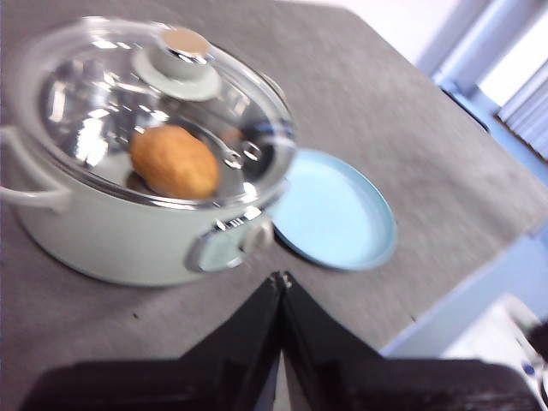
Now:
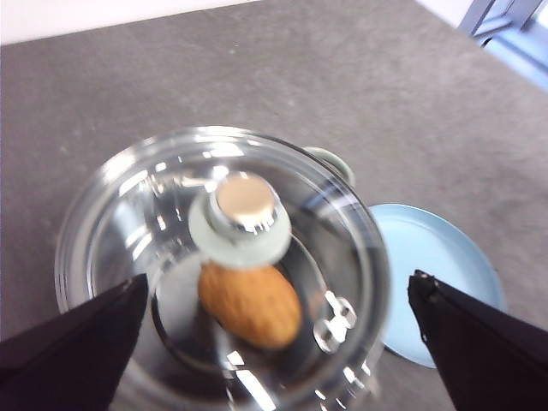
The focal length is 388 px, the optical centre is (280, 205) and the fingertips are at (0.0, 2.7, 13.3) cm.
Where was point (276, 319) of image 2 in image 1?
[196, 172]
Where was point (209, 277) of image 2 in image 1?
[143, 137]
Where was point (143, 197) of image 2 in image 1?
[102, 53]
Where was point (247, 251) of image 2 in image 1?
[180, 87]
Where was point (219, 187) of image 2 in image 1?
[166, 31]
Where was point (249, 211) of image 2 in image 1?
[186, 50]
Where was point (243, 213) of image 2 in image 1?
[182, 50]
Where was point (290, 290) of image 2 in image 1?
[212, 157]
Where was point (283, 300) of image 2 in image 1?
[204, 161]
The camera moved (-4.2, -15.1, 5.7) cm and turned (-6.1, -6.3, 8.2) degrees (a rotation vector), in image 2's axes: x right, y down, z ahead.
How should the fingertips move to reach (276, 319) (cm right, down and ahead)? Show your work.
Match in image 1: (196, 172)
Lens distortion: small
With the camera's turn undone = (196, 172) rotated by (6.1, 6.3, -8.2) degrees = (232, 140)
Disparity in y = 140 - 319 = -179 px
Pixels from centre = 140 - 205 = -65 px
Depth = (focal length * move down - pixels from centre * move ahead) / disparity = (388 * (-15.1) - (-65) * 5.7) / (-179) = (-5858.8 - (-370.5)) / (-179) = -5488.3 / (-179) = 30.7 cm
Right of the camera = (x - centre x) * depth / focal length = (276 - 280) * 30.7 / 388 = -0.3 cm
Down from the camera = (y - centre y) * depth / focal length = (319 - 205) * 30.7 / 388 = 9.0 cm
Offset = (right, down, depth) - fingertips = (-0.3, 9.0, 30.7) - (0.0, 2.7, 13.3) = (-0.3, 6.3, 17.4) cm
Between the fingers? no
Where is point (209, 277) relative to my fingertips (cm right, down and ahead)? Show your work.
Match in image 1: (143, 137)
Lens distortion: small
With the camera's turn undone = (143, 137) rotated by (6.1, 6.3, -8.2) degrees = (176, 114)
Disparity in y = 114 - 277 = -163 px
Pixels from centre = 114 - 205 = -91 px
Depth = (focal length * move down - pixels from centre * move ahead) / disparity = (388 * (-15.1) - (-91) * 5.7) / (-163) = (-5858.8 - (-518.7)) / (-163) = -5340.1 / (-163) = 32.8 cm
Right of the camera = (x - centre x) * depth / focal length = (209 - 280) * 32.8 / 388 = -6.0 cm
Down from the camera = (y - centre y) * depth / focal length = (277 - 205) * 32.8 / 388 = 6.1 cm
Offset = (right, down, depth) - fingertips = (-6.0, 6.1, 32.8) - (0.0, 2.7, 13.3) = (-6.0, 3.4, 19.5) cm
Between the fingers? no
